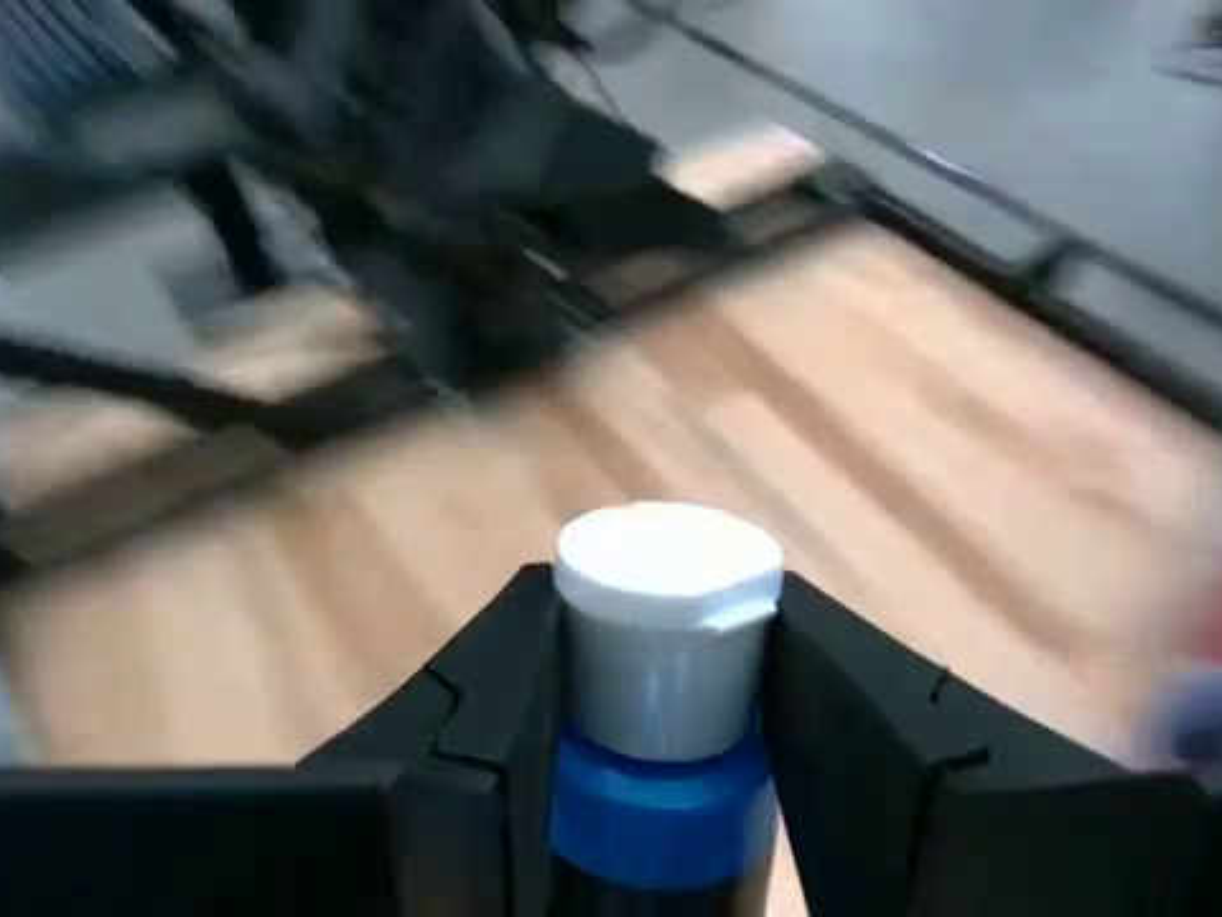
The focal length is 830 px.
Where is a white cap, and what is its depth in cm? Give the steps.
Location: (668, 576)
Endpoints: (669, 503), (669, 760)
Span in the image = 760 - 503 = 257 px
True span ≈ 3.1 cm
Distance from the camera = focal length * true span / span in the image = 830 * 3.1 / 257 = 10.0 cm
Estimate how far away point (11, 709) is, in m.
0.457
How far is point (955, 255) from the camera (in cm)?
66.9
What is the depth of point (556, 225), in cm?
32.5
